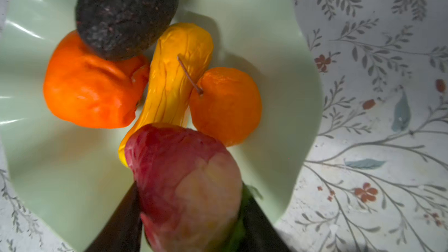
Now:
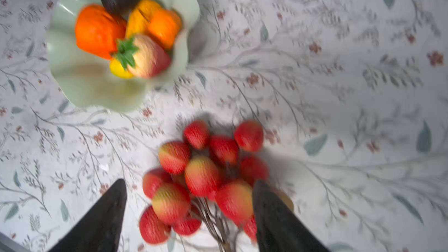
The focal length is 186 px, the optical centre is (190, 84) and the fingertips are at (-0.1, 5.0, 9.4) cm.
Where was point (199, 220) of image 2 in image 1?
out of view
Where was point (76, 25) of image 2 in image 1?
[45, 79]
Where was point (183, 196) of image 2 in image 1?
out of view
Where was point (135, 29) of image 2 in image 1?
[168, 95]
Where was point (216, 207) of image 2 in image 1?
out of view
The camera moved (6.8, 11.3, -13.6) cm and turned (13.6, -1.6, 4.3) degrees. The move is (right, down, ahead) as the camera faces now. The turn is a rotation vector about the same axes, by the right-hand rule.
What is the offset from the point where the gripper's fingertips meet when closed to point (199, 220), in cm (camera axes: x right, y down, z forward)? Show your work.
Same point in image 1: out of view, so can't triangulate
Depth by eye ≈ 21.4 cm
Right of the camera ≈ 1.0 cm
Down from the camera ≈ 14.8 cm
Offset = (right, down, depth) - fingertips = (1.0, 14.8, 21.4) - (-0.1, 5.0, 9.4) = (1.1, 9.8, 12.0) cm
Would the fingertips close on that exact spot? no
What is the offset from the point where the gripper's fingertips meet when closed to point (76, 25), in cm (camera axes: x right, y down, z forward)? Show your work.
Same point in image 1: (45, 79)
Lens distortion: small
With the camera's turn undone = (45, 79) rotated by (-13.6, 1.6, -4.3) degrees = (51, 134)
Parallax in y = 134 - 25 = 109 px
Pixels from centre = 134 - 84 = 50 px
Depth = (focal length * move down - pixels from centre * move ahead) / parallax = (186 * 11.3 - 50 * (-13.6)) / 109 = (2101.8 - (-680)) / 109 = 2781.8 / 109 = 25.5 cm
Right of the camera ≈ -15.7 cm
Down from the camera ≈ -7.6 cm
Offset = (right, down, depth) - fingertips = (-15.7, -7.6, 25.5) - (-0.1, 5.0, 9.4) = (-15.6, -12.6, 16.1) cm
Would the fingertips close on that exact spot? no
